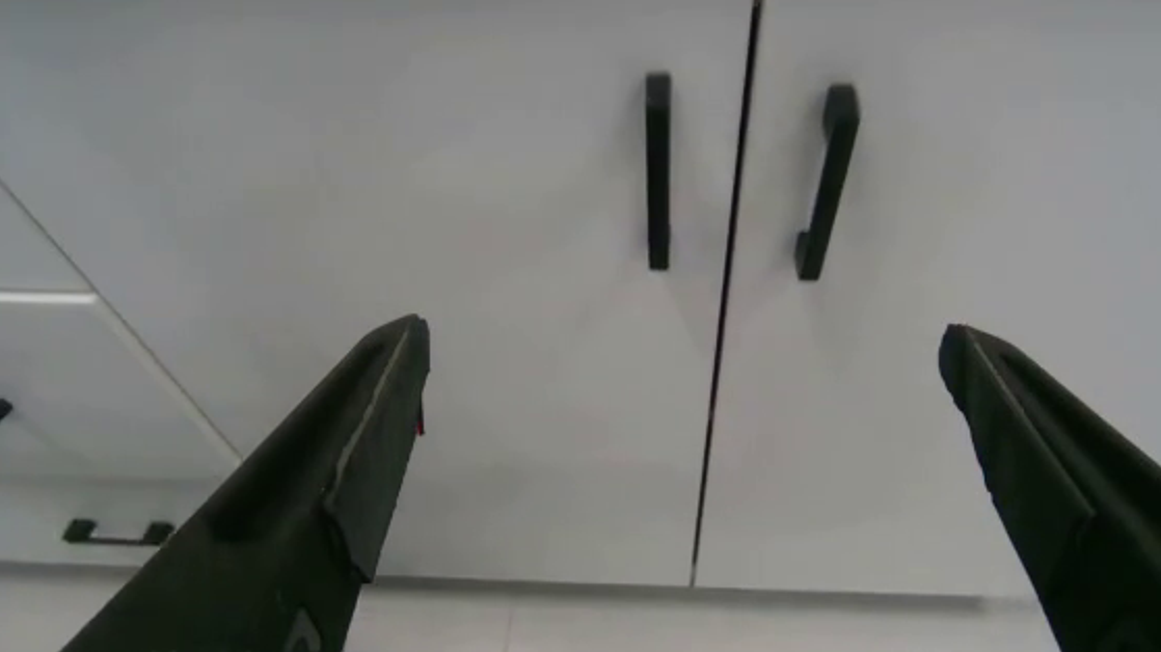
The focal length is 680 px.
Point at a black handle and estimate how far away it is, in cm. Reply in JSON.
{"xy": [842, 100], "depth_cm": 30.1}
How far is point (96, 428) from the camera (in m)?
0.558
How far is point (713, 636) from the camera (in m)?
0.720
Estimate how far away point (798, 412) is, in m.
0.465
